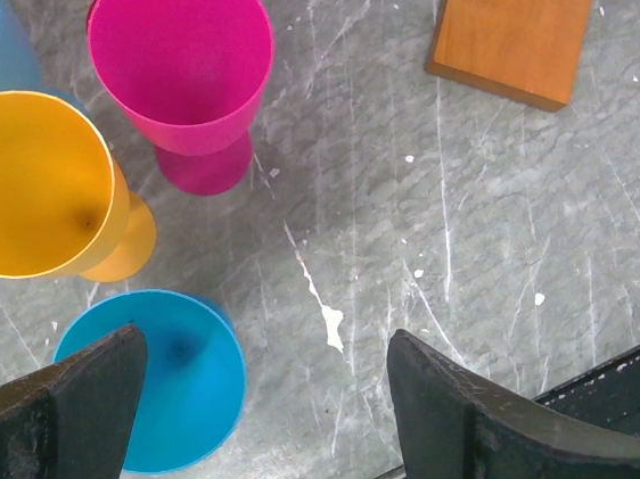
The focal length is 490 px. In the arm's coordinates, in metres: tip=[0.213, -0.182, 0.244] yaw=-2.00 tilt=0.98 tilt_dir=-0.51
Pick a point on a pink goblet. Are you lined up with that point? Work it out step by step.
Pink goblet: pixel (181, 51)
Spot straight below the gripper: (242, 325)
Error right in the picture ≈ -0.042 m
Error up in the picture ≈ 0.158 m
Picture right, in the arm's axes = (cos(yaw), sin(yaw)) = (cos(-2.00), sin(-2.00)) = (-0.416, -0.909)
Picture up, in the arm's axes = (-sin(yaw), cos(yaw)) = (0.909, -0.416)
Move = error right × picture right + error up × picture up = -0.042 × (-0.416, -0.909) + 0.158 × (0.909, -0.416) = (0.161, -0.028) m
Goal = tip + move = (0.213, -0.182) + (0.161, -0.028) = (0.374, -0.210) m
Length of the move = √(0.161² + (-0.028)²) = 0.163 m
Lined up (within 0.02 m)? 0.163 ≥ 0.02, so no
